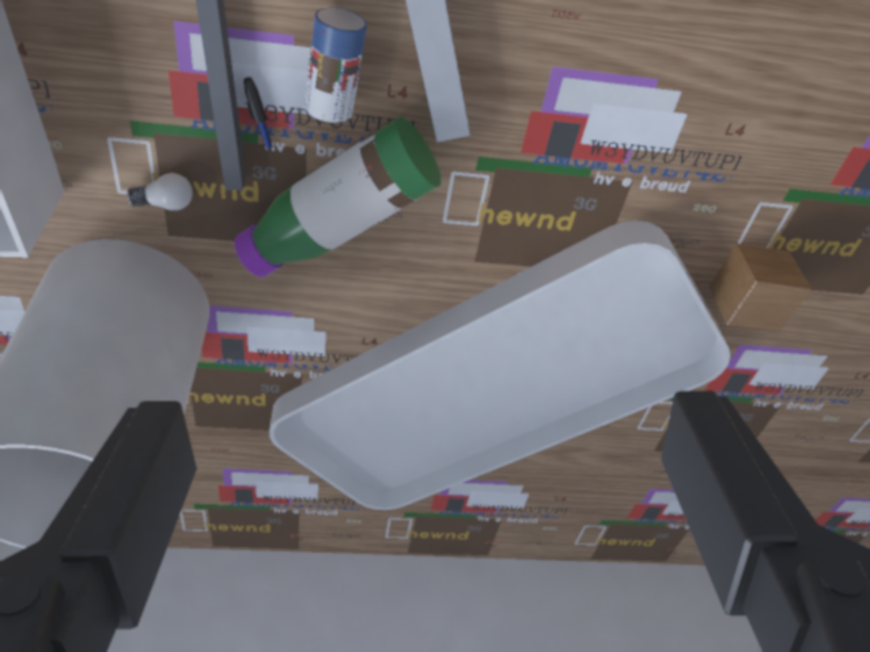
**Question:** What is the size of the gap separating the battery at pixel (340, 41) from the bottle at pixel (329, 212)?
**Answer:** around 15 millimetres

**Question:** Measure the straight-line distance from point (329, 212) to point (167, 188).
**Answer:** around 97 millimetres

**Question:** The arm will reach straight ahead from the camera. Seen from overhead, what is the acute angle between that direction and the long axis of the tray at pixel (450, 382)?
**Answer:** around 58°

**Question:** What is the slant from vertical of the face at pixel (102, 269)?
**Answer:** around 0°

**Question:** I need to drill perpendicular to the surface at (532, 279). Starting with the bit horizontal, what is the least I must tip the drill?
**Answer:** around 0°

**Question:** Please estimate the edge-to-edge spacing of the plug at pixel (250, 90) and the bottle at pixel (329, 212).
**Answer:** around 24 millimetres

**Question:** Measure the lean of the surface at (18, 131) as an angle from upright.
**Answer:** around 0°

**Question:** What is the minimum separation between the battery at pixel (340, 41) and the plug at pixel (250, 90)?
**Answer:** around 25 millimetres

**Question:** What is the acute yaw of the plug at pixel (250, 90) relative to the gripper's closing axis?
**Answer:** around 83°

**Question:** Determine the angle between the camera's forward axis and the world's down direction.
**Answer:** around 45°

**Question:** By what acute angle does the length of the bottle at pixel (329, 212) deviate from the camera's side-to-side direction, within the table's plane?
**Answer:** around 34°

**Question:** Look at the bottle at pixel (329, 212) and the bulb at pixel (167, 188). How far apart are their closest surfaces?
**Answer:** around 33 millimetres

